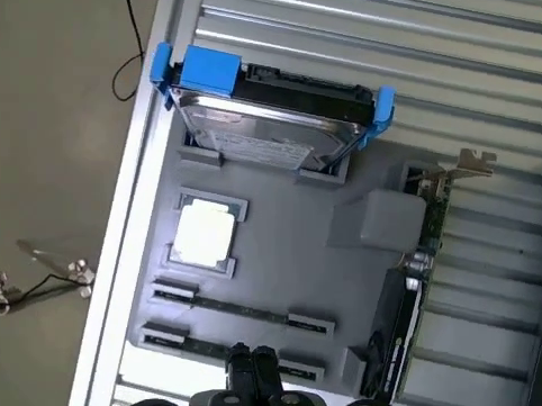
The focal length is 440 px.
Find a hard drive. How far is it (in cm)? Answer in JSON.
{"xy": [258, 114], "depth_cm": 21.2}
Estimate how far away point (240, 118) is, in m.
0.222
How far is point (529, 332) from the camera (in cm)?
35.0
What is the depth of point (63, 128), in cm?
129.0
